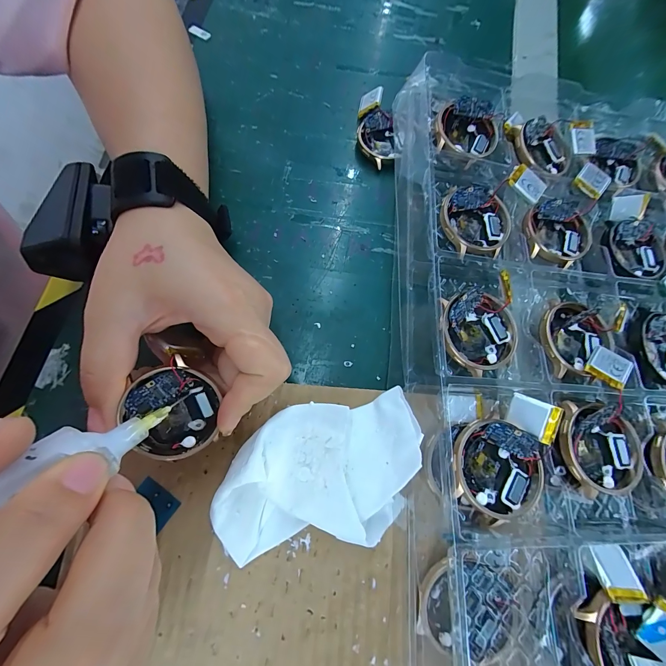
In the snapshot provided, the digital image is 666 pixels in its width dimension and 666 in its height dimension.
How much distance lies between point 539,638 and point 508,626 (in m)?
0.016

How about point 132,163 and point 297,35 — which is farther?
point 297,35

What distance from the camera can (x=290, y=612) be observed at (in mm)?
155

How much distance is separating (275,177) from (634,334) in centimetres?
26.3

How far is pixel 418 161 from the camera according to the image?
0.213 m

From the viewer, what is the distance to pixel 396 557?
16.4cm

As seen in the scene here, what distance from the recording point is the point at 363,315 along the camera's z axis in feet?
0.698

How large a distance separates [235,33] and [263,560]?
406mm

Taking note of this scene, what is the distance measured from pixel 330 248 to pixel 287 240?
3.2 centimetres

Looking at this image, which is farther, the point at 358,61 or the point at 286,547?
the point at 358,61

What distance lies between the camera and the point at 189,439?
152mm

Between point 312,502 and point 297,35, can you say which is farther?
point 297,35

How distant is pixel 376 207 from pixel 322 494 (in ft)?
0.638

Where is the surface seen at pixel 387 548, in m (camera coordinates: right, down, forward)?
(0.029, 0.113, 0.165)

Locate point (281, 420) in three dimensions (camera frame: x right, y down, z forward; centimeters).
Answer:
(-2.8, 4.7, 16.8)

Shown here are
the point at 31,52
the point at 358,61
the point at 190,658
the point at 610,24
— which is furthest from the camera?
the point at 610,24

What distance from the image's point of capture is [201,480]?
0.170 meters

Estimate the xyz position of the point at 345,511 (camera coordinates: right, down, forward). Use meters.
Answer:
(0.006, 0.088, 0.155)

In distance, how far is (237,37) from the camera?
27.8 cm

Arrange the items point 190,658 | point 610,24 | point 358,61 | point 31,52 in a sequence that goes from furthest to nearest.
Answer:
1. point 610,24
2. point 358,61
3. point 31,52
4. point 190,658

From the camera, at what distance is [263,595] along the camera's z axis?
0.157m

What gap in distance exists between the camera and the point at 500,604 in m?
0.144

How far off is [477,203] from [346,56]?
19.9 centimetres
